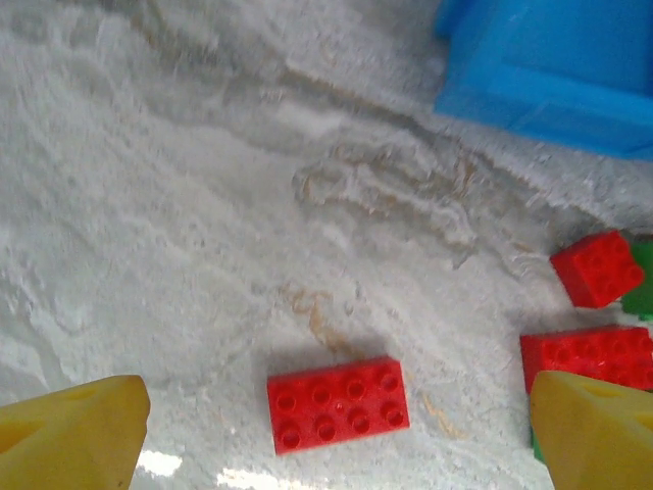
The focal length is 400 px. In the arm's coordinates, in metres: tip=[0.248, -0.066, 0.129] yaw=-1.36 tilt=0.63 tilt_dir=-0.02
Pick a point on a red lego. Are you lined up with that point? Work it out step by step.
Red lego: pixel (337, 403)
Where the gripper would land if lowered vertically: (301, 350)
Gap right in the image ≈ 0.016 m
Gap up in the image ≈ -0.023 m
Image right, in the arm's axes = (cos(yaw), sin(yaw)) = (cos(-1.36), sin(-1.36)) = (0.209, -0.978)
Image up, in the arm's axes = (-sin(yaw), cos(yaw)) = (0.978, 0.209)
Move = gap right * image right + gap up * image up = 0.016 * (0.209, -0.978) + (-0.023) * (0.978, 0.209) = (-0.019, -0.020) m
New position = tip + move = (0.248, -0.066) + (-0.019, -0.020) = (0.229, -0.086) m
Distance to move = sqrt((-0.019)^2 + (-0.020)^2) = 0.028 m
Lined up (within 0.02 m)? 0.028 >= 0.02, so no
